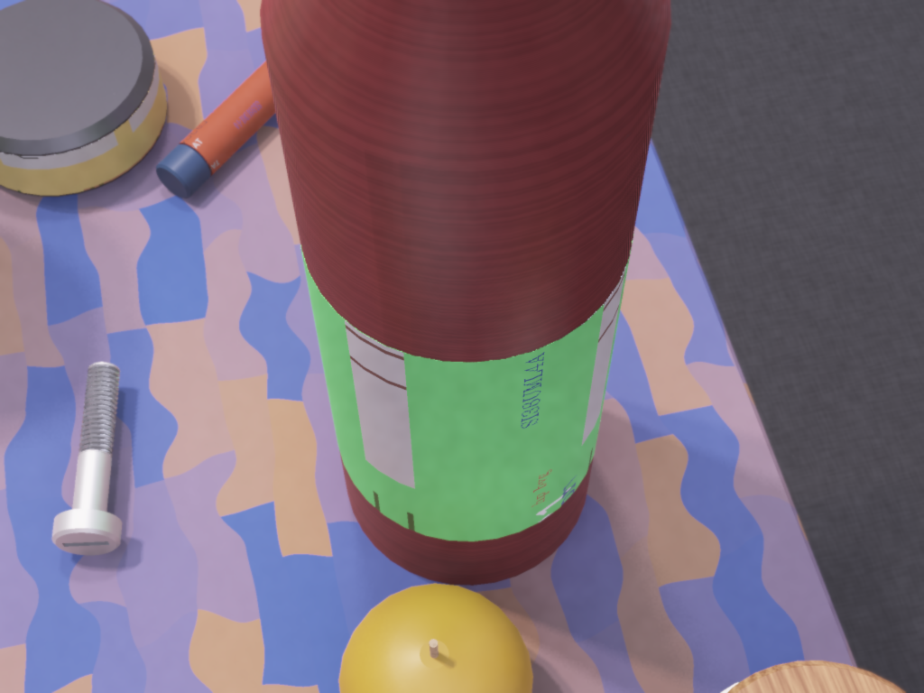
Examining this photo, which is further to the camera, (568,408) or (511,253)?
(568,408)

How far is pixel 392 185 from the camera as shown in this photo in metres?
0.277

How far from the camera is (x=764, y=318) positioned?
1.473 meters

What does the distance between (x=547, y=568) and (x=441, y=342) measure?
0.168 metres

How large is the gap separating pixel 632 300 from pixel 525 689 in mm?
175

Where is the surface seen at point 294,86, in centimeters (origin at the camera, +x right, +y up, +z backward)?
(-3.4, 5.3, -27.6)

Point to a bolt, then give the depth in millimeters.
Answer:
[93, 471], 472 millimeters

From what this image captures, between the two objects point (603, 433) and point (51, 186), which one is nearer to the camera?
point (603, 433)

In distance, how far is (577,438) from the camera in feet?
1.324

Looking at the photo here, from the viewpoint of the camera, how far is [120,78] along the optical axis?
1.771ft

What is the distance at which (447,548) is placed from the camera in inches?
17.32

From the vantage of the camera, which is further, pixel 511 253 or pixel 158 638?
pixel 158 638

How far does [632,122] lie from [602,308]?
0.072m

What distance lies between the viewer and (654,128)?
5.273 ft

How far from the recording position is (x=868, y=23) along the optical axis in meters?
1.691

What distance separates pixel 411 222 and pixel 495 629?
168mm

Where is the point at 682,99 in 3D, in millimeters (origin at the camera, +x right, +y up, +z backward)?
(266, 297, -1630)

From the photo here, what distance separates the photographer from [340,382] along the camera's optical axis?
1.247 feet
